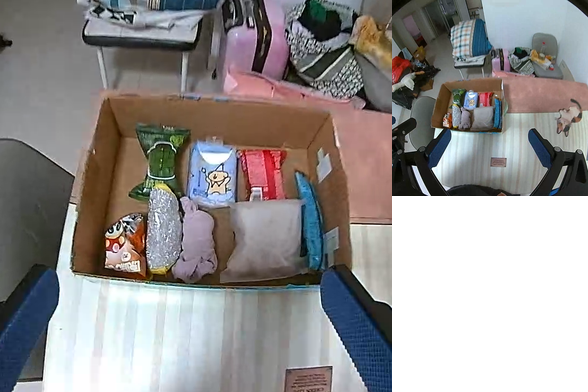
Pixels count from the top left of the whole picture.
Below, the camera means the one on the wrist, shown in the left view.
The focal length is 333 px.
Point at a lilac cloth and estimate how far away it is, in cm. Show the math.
Pixel: (196, 246)
Edges: (192, 282), (202, 209)
Apparent size = sqrt((202 - 192)^2 + (282 - 209)^2) = 74 px
Physical size: about 10.0 cm
Depth = focal length * physical size / apparent size = 333 * 10.0 / 74 = 45.0 cm
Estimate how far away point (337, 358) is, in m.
0.395
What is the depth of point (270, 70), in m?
1.119
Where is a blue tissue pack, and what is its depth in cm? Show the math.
Pixel: (211, 174)
Edges: (211, 207), (213, 142)
Apparent size = sqrt((213 - 211)^2 + (207 - 142)^2) = 65 px
Physical size: about 10.1 cm
Depth = focal length * physical size / apparent size = 333 * 10.1 / 65 = 51.7 cm
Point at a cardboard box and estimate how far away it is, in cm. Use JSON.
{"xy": [99, 193], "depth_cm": 45.4}
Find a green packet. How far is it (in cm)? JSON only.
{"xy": [162, 158], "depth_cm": 47.5}
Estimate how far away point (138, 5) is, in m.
1.047
